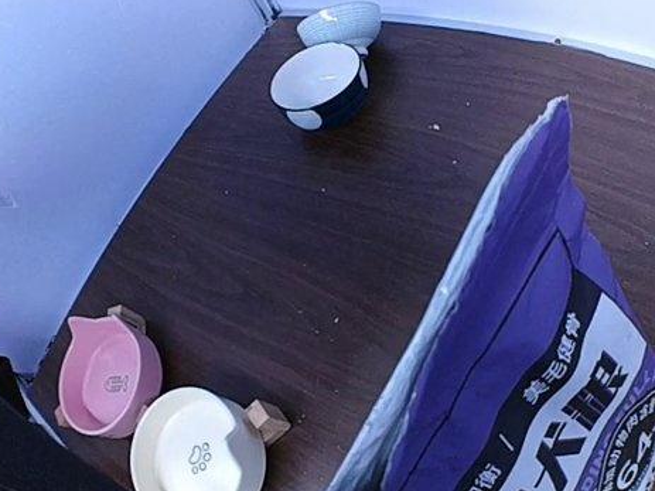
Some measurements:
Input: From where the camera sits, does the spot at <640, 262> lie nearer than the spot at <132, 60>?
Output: Yes
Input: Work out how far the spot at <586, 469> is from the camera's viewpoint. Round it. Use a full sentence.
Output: In camera coordinates, the spot at <586, 469> has a depth of 0.15 m.
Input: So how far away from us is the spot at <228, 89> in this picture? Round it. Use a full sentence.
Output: The depth of the spot at <228, 89> is 0.69 m.
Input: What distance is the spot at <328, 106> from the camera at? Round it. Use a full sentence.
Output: Seen from the camera, the spot at <328, 106> lies at a depth of 0.51 m.
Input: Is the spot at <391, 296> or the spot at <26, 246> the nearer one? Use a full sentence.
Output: In the depth comparison of the spot at <391, 296> and the spot at <26, 246>, the closer one is the spot at <391, 296>.
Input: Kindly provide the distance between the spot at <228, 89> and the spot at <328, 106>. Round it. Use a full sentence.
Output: The spot at <228, 89> and the spot at <328, 106> sit about 0.25 m from each other.
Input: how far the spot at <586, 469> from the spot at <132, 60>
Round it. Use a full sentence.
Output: The distance of the spot at <586, 469> from the spot at <132, 60> is about 0.71 m.
